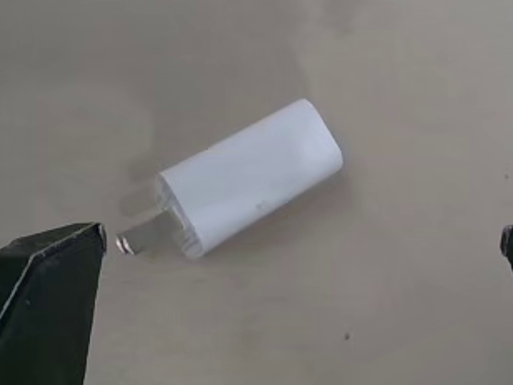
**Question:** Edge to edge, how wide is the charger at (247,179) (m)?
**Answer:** 0.022 meters wide.

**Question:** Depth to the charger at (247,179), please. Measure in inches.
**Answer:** Estimated at 6.6 inches.

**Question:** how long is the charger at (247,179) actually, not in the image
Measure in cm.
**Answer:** Around 6.6 centimeters long.

